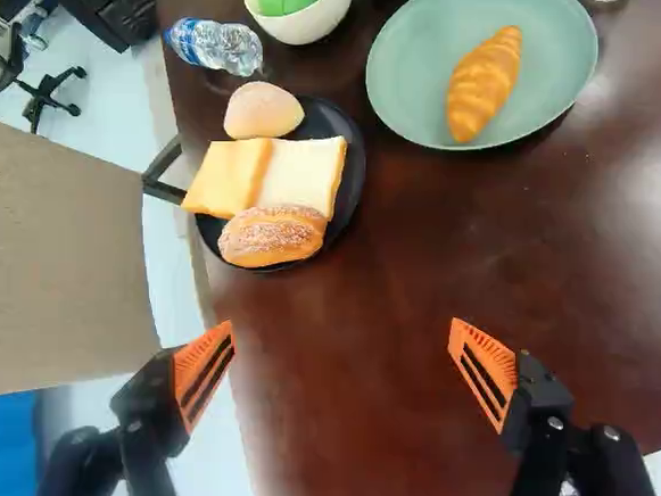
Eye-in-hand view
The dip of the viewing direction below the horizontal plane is 65 degrees.
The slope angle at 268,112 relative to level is 44 degrees.
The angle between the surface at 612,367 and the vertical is 90 degrees.
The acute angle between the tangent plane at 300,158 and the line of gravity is 89 degrees.
